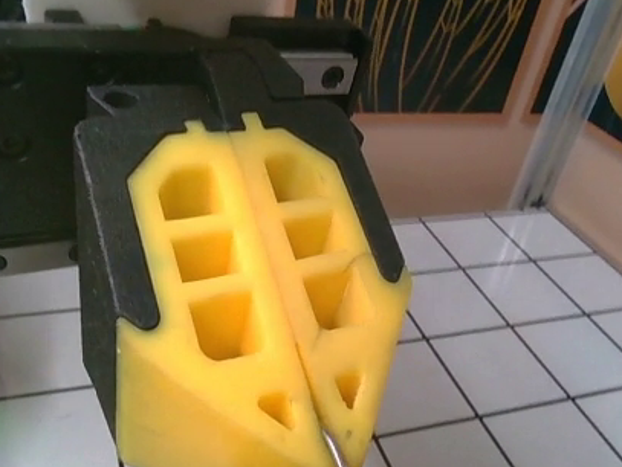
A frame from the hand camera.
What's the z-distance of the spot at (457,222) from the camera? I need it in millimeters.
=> I'd estimate 799 millimeters.
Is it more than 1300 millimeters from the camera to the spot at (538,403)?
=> No.
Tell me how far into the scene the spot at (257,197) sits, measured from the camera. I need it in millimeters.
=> Maybe 103 millimeters.
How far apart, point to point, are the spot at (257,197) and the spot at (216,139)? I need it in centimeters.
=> That's roughly 1.3 centimeters.
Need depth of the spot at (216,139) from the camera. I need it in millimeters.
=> It's 105 millimeters away.
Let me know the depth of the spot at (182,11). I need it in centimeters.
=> I'd estimate 12.8 centimeters.
